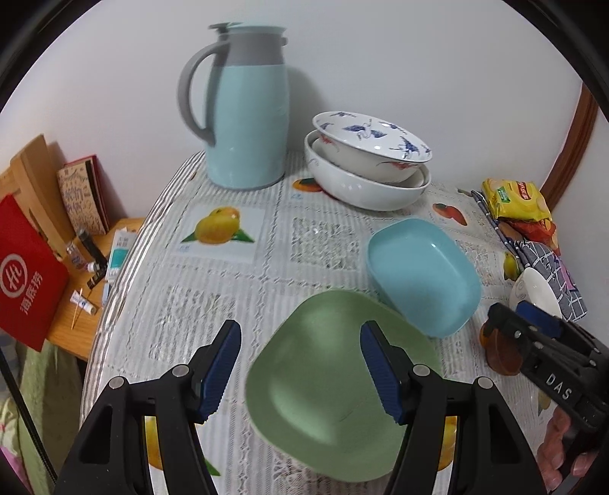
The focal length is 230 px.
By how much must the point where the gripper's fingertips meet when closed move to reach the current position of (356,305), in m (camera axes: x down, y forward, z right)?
(0.000, 0.062, 0.048)

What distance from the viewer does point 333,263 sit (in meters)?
0.253

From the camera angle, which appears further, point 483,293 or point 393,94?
point 393,94

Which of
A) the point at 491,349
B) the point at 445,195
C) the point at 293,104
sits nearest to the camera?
the point at 491,349

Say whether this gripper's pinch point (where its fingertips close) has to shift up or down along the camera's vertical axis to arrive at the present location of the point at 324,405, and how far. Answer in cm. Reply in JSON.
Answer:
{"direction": "down", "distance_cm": 7.7}

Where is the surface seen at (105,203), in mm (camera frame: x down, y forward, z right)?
(-168, 457, -533)

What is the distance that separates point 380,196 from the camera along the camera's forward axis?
0.865 ft

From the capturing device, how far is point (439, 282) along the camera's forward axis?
24.9 cm

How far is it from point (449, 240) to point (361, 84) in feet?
0.963

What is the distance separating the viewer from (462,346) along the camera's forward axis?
20.6cm

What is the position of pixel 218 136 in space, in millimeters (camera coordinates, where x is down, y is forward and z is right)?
(-164, 253, -105)

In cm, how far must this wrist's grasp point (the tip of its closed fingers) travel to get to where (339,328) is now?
7.3

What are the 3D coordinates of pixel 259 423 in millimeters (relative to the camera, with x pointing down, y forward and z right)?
(106, 129, -27)

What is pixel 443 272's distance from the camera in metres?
0.256

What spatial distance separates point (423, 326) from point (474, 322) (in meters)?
0.089

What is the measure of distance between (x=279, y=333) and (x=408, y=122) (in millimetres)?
430

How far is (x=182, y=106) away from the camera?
19.5cm

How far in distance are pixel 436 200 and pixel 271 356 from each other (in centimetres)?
39.5

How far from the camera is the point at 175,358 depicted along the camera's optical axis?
171 mm

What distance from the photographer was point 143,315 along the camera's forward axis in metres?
0.188

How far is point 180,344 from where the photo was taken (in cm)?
18.0

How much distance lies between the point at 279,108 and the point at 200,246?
20.0 cm

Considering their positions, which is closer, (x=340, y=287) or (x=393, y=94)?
(x=340, y=287)

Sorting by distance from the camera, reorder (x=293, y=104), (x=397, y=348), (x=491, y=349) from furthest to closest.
(x=293, y=104) → (x=491, y=349) → (x=397, y=348)

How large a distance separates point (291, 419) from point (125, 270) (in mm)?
234

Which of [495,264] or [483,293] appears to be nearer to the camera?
[483,293]

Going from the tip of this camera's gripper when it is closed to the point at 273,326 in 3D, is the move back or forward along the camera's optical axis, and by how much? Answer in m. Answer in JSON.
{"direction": "forward", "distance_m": 0.073}
